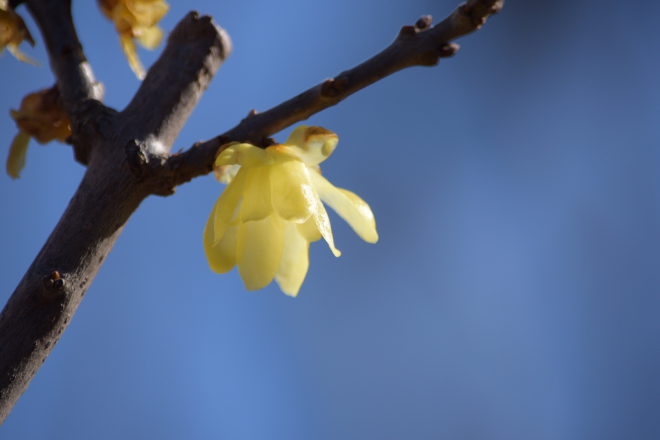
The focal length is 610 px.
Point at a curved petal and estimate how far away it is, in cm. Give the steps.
Location: (227, 204)
Endpoints: (213, 243), (243, 168)
Apparent size = √((243 − 213)² + (243 − 168)²) = 81 px
Physical size ≈ 1.0 cm
Depth = focal length × physical size / apparent size = 610 × 1.0 / 81 = 7.5 cm
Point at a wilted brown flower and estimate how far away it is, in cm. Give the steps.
Location: (36, 125)
Endpoints: (7, 173), (58, 89)
Apparent size = √((58 − 7)² + (173 − 89)²) = 98 px
Physical size ≈ 1.5 cm
Depth = focal length × physical size / apparent size = 610 × 1.5 / 98 = 9.3 cm
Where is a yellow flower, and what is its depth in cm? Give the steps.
Location: (279, 210)
Endpoints: (221, 273), (337, 140)
Apparent size = √((337 − 221)² + (273 − 140)²) = 176 px
Physical size ≈ 2.3 cm
Depth = focal length × physical size / apparent size = 610 × 2.3 / 176 = 8.0 cm
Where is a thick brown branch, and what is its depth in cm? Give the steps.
Location: (177, 81)
Endpoints: (142, 140), (212, 20)
Apparent size = √((212 − 142)² + (140 − 20)²) = 139 px
Physical size ≈ 2.0 cm
Depth = focal length × physical size / apparent size = 610 × 2.0 / 139 = 8.8 cm
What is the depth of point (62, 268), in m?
0.07
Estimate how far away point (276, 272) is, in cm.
8.4
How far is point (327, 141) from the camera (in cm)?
7.9
